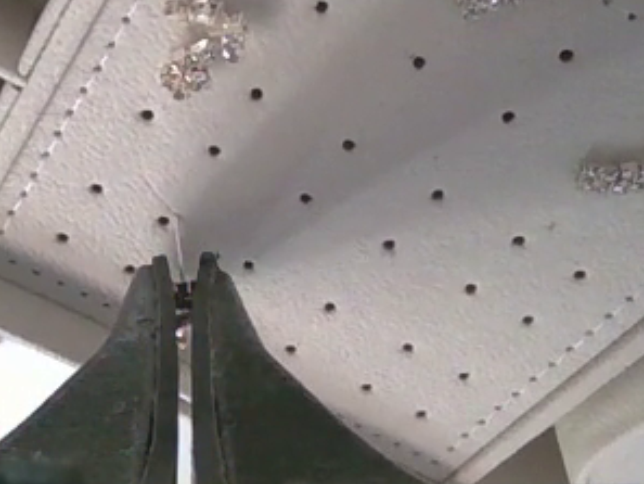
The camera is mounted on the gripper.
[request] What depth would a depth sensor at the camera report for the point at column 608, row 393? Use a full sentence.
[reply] The point at column 608, row 393 appears at a camera distance of 17.1 centimetres.
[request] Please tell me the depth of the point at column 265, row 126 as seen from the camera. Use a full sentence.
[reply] The distance between the lens and the point at column 265, row 126 is 13.8 centimetres.
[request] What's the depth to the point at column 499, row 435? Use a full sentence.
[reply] The camera is separated from the point at column 499, row 435 by 18.0 centimetres.
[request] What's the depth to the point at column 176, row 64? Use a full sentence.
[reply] The camera sees the point at column 176, row 64 at a depth of 12.6 centimetres.
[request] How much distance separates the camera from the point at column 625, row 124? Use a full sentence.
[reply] The point at column 625, row 124 has a depth from the camera of 13.9 centimetres.
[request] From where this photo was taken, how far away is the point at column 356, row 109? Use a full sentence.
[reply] The estimated depth of the point at column 356, row 109 from the camera is 13.7 centimetres.
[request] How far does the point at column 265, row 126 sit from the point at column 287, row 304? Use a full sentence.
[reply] A straight line from the point at column 287, row 304 to the point at column 265, row 126 would be 3.5 centimetres long.
